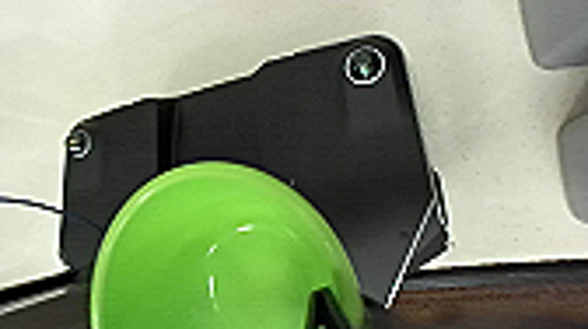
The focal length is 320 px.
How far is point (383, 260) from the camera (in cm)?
38.8
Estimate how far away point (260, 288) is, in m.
0.167
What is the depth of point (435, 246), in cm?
40.7
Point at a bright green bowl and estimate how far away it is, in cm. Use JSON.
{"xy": [222, 257], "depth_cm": 17.1}
